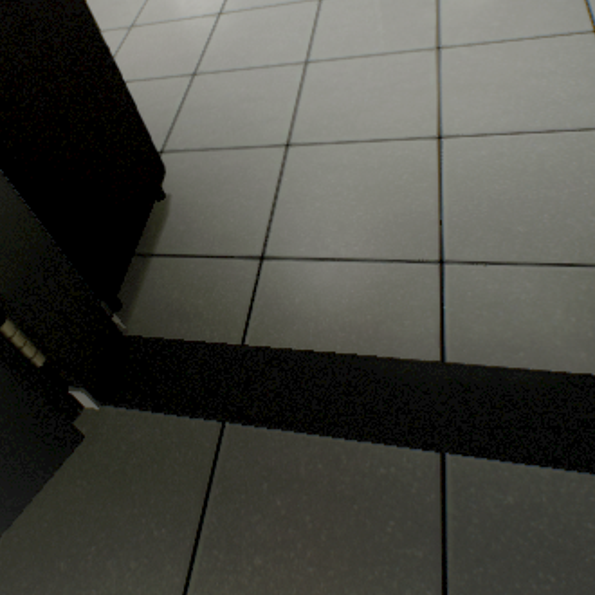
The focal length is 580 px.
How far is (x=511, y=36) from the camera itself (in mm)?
2129

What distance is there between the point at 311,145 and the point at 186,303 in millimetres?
729

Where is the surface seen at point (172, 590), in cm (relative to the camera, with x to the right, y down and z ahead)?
(-28, 60, 130)

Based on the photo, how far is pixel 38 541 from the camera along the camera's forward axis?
1393 millimetres

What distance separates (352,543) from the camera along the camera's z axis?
131 centimetres

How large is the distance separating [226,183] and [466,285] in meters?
0.85

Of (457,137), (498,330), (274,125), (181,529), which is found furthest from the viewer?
(274,125)

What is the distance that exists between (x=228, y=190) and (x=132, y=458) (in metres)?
0.92

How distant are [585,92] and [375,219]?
2.61 ft

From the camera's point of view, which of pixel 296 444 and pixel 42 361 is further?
pixel 296 444

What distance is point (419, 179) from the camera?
1.82m

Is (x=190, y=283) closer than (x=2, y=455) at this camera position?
No

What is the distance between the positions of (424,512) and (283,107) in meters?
1.45

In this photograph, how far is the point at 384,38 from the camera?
7.44 ft

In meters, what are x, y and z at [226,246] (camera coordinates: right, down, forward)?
(-0.23, -0.17, 1.80)

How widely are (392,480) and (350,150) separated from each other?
106cm

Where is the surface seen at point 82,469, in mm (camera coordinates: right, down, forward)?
(-551, 426, 1474)

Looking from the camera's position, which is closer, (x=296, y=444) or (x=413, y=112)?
(x=296, y=444)

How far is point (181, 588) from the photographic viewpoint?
130 centimetres

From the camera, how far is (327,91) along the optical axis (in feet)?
7.05

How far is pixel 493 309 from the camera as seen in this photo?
1545mm

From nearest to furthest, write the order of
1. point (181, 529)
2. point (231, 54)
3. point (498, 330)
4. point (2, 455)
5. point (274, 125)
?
point (2, 455) < point (181, 529) < point (498, 330) < point (274, 125) < point (231, 54)

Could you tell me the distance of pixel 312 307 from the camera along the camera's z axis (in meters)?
1.63
